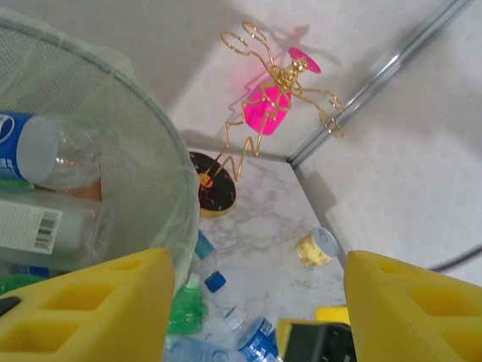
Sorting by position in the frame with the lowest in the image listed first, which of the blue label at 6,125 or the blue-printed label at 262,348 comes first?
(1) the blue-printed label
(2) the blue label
1
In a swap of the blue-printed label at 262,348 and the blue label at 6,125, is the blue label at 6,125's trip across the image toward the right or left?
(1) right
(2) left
1
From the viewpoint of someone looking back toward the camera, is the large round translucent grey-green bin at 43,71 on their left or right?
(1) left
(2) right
2
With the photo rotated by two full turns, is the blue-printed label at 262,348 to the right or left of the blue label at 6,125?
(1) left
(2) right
2
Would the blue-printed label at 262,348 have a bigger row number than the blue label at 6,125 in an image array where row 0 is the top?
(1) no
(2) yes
2
